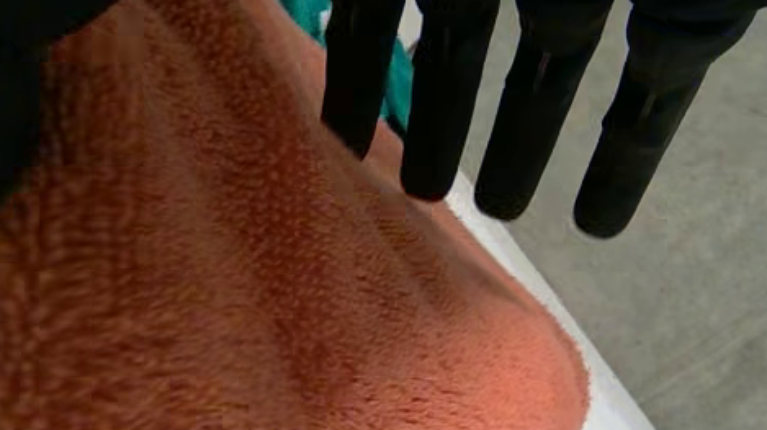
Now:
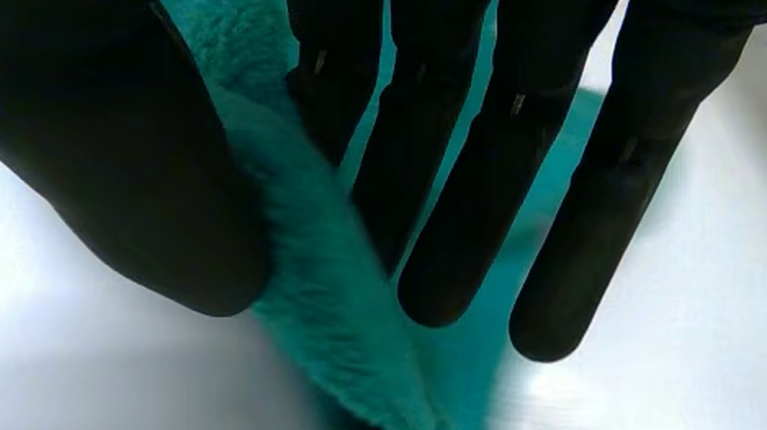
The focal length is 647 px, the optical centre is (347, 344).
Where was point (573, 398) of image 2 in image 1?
out of view
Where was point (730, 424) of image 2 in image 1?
out of view
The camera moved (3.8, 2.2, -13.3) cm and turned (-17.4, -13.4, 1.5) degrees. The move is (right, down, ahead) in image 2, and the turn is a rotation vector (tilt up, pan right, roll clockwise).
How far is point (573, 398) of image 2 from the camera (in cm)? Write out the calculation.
Same point in image 1: out of view, so can't triangulate
Estimated depth ≈ 34.2 cm
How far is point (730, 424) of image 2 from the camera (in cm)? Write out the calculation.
Same point in image 1: out of view, so can't triangulate
Estimated depth ≈ 43.5 cm
